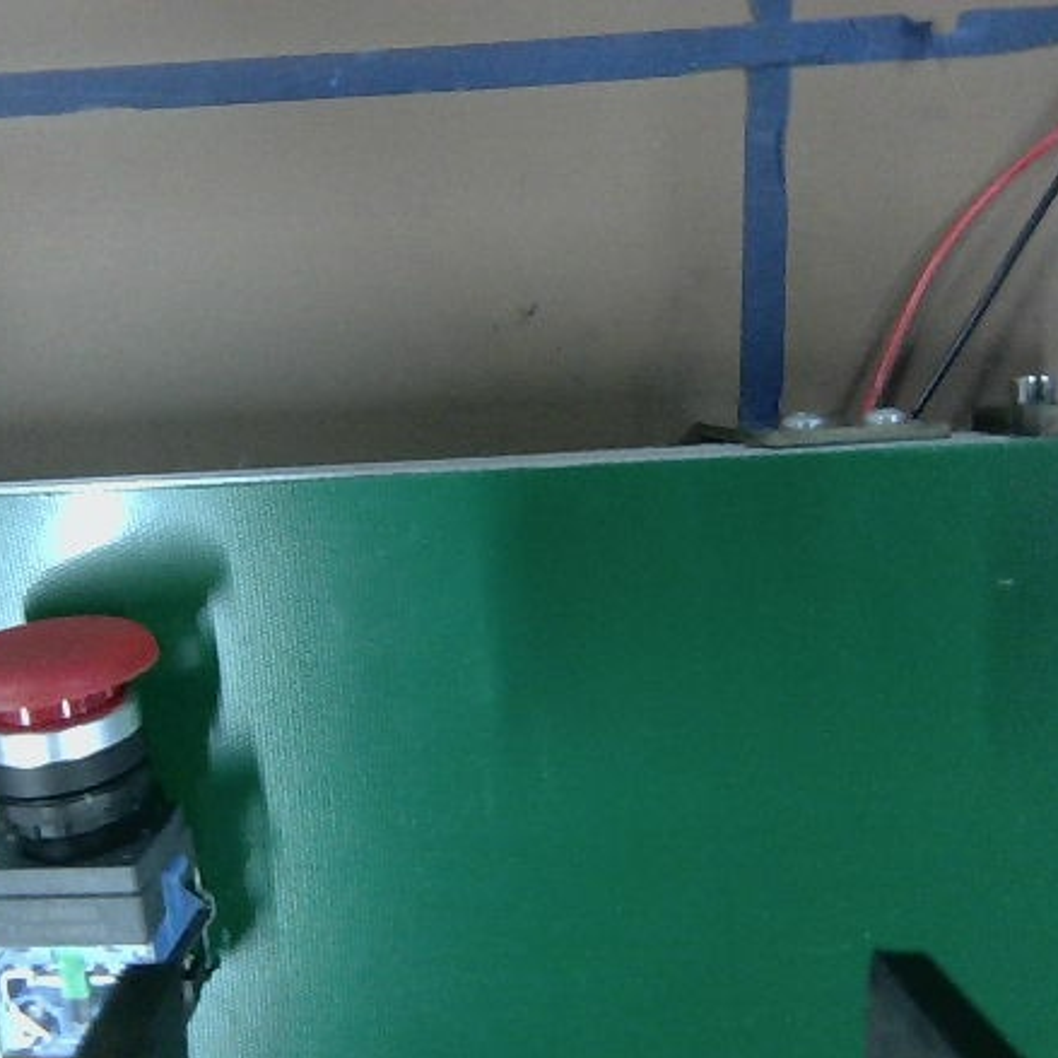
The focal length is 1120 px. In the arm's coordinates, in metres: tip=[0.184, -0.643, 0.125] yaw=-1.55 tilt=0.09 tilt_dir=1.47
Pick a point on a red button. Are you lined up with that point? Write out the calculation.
Red button: at (42, 673)
Where the gripper would land: (524, 843)
Offset right in the picture ≈ -0.083 m
Offset up in the picture ≈ 0.039 m
Picture right, in the arm's axes = (cos(yaw), sin(yaw)) = (cos(-1.55), sin(-1.55)) = (0.021, -1.000)
Picture up, in the arm's axes = (-sin(yaw), cos(yaw)) = (1.000, 0.021)
Move = offset right × picture right + offset up × picture up = -0.083 × (0.021, -1.000) + 0.039 × (1.000, 0.021) = (0.037, 0.084) m
New position = tip + move = (0.184, -0.643) + (0.037, 0.084) = (0.221, -0.559) m
Length of the move = √(0.037² + 0.084²) = 0.092 m
Lined up (within 0.02 m)? 0.092 ≥ 0.02, so no
